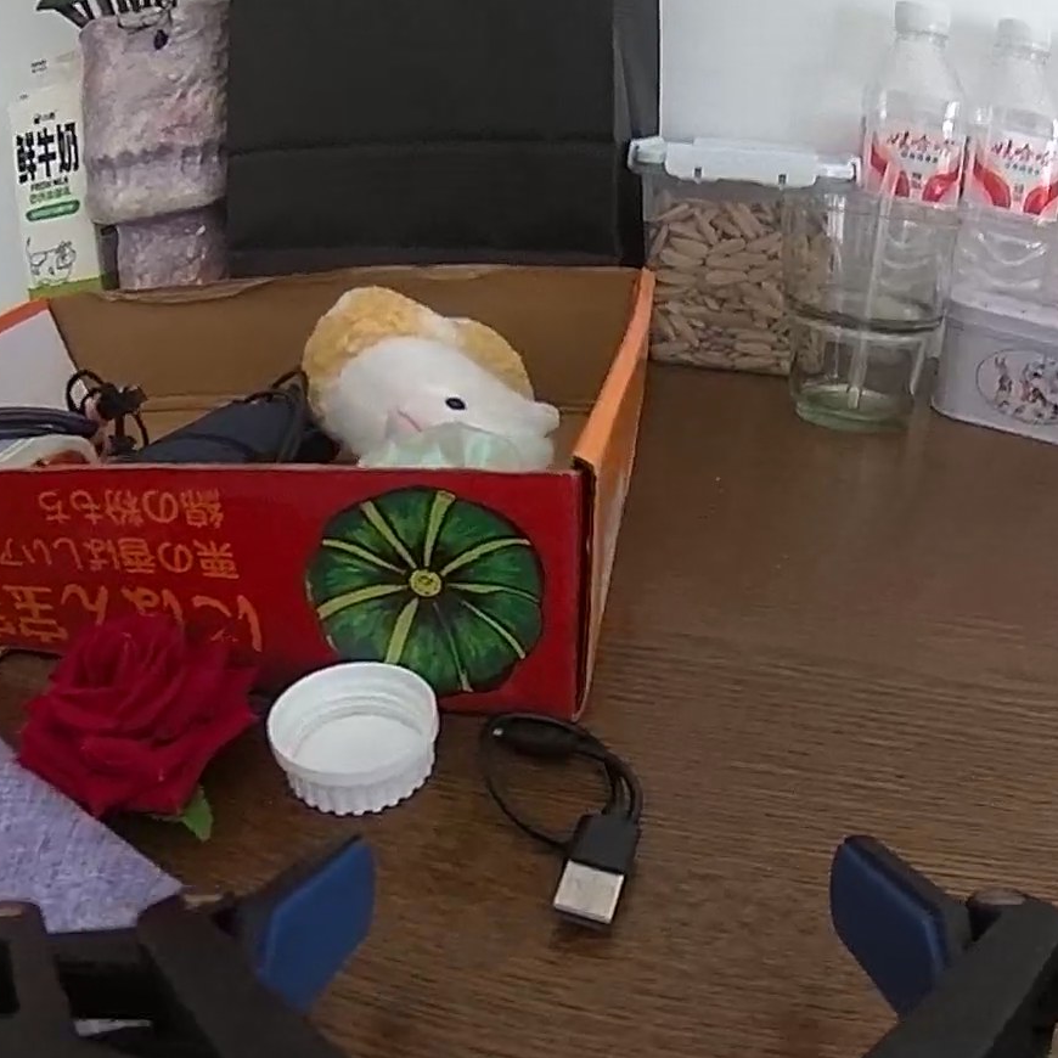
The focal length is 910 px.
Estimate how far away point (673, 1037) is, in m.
0.158
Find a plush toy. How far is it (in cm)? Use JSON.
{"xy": [423, 390], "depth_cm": 27.6}
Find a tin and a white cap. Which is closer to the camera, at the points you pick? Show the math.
Tin: pixel (1031, 366), depth ≈ 40.9 cm
White cap: pixel (356, 737), depth ≈ 20.5 cm
Depths: 20.5 < 40.9
Closer to the camera: white cap
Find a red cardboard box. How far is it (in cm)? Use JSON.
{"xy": [180, 573], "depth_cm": 21.5}
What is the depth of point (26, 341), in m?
0.385
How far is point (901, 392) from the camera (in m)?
0.407
